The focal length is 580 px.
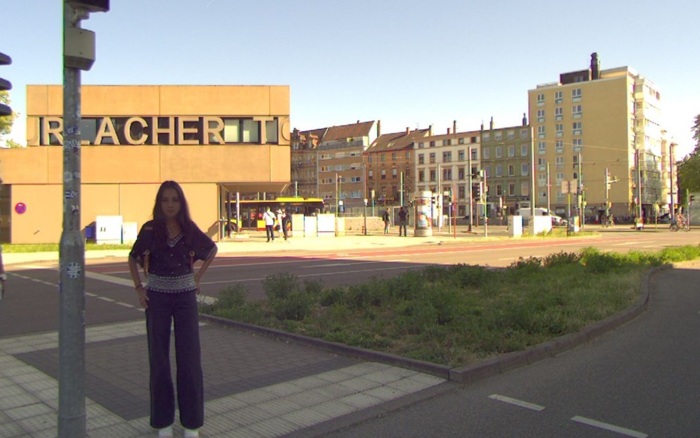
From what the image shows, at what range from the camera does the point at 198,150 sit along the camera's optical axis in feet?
91.9

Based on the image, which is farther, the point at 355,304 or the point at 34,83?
the point at 34,83

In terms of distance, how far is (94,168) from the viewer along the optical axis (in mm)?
27216

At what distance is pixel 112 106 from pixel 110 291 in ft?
65.5

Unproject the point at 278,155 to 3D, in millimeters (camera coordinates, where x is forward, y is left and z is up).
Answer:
(28695, 3596, 3038)

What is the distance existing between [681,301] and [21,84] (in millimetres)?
28045

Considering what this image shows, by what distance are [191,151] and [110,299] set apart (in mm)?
19827

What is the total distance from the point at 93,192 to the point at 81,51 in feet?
85.9

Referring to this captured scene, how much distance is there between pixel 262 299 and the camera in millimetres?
8698

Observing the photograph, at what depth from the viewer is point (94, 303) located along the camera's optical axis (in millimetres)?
8818

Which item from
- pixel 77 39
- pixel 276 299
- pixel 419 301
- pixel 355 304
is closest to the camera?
pixel 77 39

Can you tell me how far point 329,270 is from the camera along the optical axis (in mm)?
14496

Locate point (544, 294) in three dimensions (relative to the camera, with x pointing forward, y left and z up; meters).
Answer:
(9.15, -2.89, -1.09)

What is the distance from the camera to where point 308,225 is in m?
37.7

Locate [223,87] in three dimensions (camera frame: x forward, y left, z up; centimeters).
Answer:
(2819, 633, 624)

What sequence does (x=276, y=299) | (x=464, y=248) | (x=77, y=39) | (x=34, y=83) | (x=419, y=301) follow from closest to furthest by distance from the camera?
(x=77, y=39)
(x=419, y=301)
(x=276, y=299)
(x=464, y=248)
(x=34, y=83)

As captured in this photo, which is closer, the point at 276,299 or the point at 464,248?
the point at 276,299

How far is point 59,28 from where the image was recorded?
337cm

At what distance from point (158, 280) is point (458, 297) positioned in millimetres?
6311

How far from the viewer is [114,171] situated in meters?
27.4

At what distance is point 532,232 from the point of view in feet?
114

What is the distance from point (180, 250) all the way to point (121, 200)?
25.7 m

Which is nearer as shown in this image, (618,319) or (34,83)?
(618,319)
